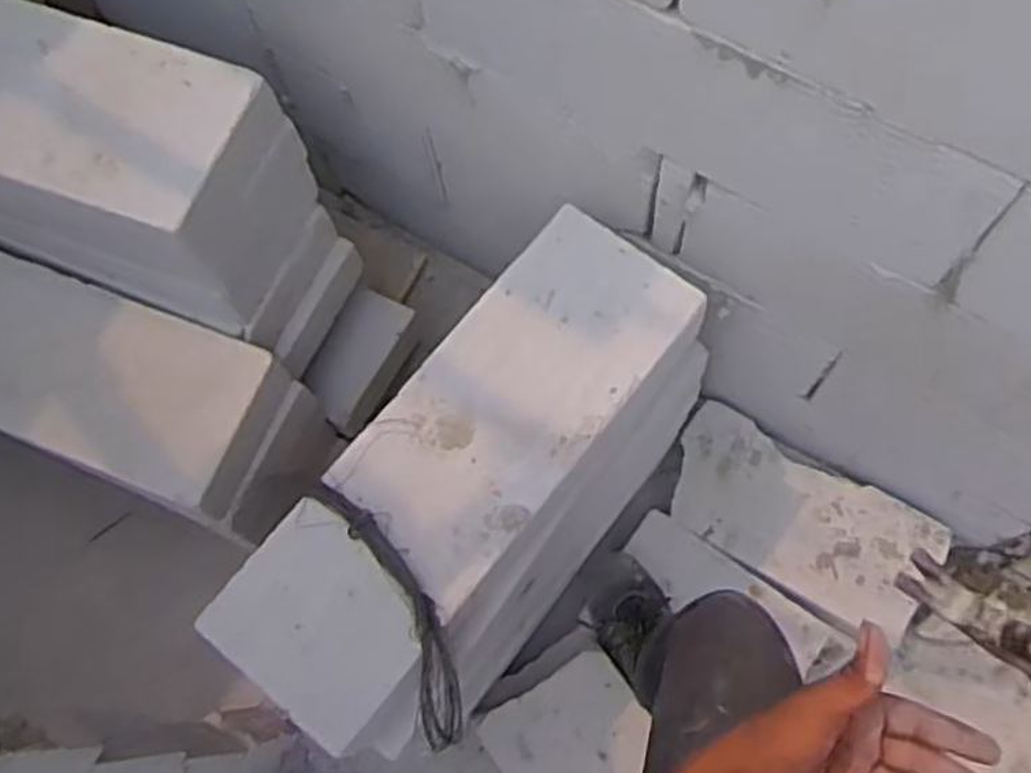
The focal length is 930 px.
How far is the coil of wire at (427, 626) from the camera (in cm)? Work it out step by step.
Endpoints: (322, 480), (453, 745)
Physical span ≈ 29.9 cm
Span in the image = √((453 - 322)² + (745 - 480)²) = 296 px
Distance = focal length · physical span / span in the image = 930 · 29.9 / 296 = 93.9 cm
